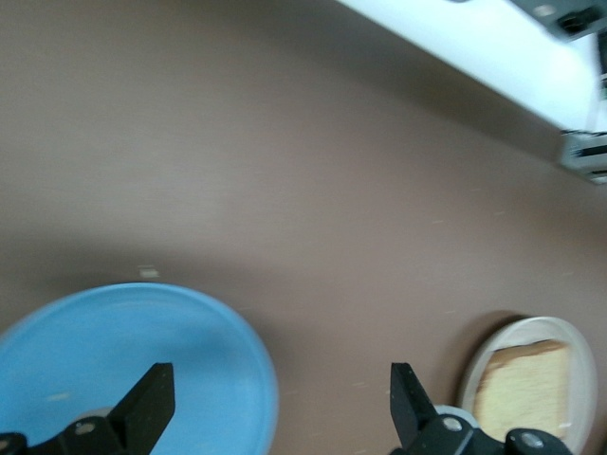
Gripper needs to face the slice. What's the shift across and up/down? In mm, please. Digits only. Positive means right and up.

[245, -127]

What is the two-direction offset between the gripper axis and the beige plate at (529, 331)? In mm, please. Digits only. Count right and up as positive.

[263, -72]

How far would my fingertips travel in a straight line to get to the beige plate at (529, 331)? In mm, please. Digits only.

366

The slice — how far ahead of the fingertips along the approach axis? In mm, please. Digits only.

220

